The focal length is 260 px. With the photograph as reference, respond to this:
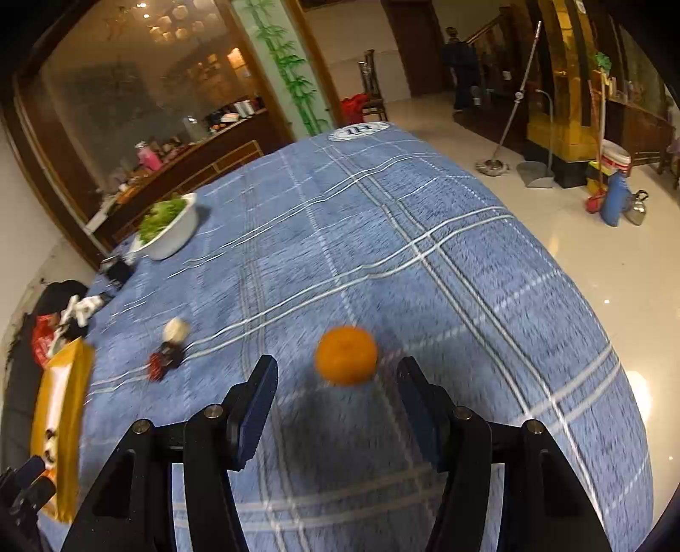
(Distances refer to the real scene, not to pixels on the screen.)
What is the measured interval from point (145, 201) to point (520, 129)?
260.4 centimetres

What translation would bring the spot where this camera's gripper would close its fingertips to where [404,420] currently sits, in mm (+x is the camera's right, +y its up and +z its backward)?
(38, -36, -3)

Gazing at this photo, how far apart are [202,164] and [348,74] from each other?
10.621ft

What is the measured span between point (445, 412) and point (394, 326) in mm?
101

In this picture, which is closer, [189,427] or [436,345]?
[189,427]

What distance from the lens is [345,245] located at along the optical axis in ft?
0.786

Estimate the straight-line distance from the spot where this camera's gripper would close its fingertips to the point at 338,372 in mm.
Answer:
15

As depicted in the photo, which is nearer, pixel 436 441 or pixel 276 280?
pixel 436 441

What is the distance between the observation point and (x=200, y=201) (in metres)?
0.483

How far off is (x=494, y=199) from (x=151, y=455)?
30.0 centimetres

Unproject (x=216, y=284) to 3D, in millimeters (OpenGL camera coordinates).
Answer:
(-137, 9, -275)

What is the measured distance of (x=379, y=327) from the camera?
0.579 feet

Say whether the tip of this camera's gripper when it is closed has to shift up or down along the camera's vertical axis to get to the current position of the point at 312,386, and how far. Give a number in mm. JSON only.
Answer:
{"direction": "down", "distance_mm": 26}

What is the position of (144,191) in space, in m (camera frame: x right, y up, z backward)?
(-0.909, 0.482, -0.924)

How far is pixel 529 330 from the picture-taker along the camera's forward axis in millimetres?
129

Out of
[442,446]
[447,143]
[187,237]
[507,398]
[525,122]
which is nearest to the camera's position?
[442,446]

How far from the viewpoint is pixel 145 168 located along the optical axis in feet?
2.942

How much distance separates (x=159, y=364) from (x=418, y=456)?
239 mm

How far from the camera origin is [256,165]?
0.484 metres

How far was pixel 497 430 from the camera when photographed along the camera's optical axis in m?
0.066

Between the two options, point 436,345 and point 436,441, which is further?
point 436,345

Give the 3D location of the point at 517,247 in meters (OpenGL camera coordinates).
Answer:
(0.141, 0.035, -0.166)

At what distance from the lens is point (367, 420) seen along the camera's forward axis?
0.458 feet

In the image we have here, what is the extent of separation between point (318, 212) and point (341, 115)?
98.1 cm

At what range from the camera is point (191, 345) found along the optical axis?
227 millimetres

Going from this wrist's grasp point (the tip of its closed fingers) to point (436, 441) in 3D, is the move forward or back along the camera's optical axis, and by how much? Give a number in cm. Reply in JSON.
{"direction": "back", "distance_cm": 6.5}

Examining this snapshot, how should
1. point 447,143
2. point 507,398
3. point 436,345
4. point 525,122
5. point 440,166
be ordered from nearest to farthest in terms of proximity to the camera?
point 507,398 < point 436,345 < point 440,166 < point 525,122 < point 447,143
